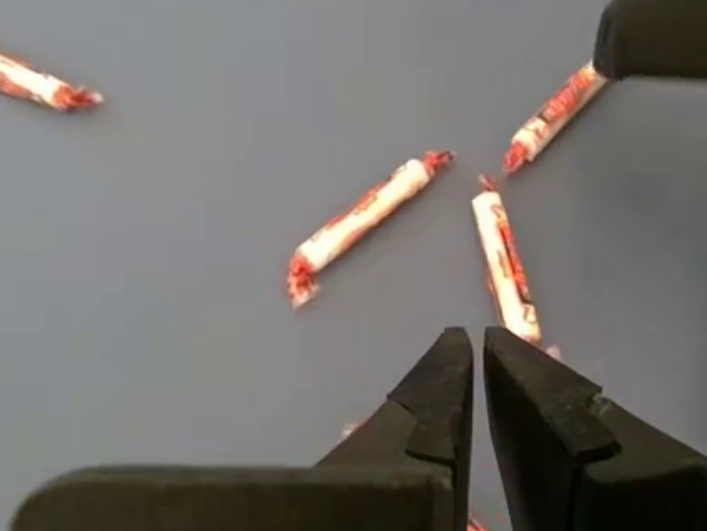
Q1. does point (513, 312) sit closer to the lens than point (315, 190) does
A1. Yes.

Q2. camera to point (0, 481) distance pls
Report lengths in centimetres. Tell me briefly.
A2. It's roughly 20 cm from the lens.

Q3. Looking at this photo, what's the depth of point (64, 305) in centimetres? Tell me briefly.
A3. Close to 23 cm.

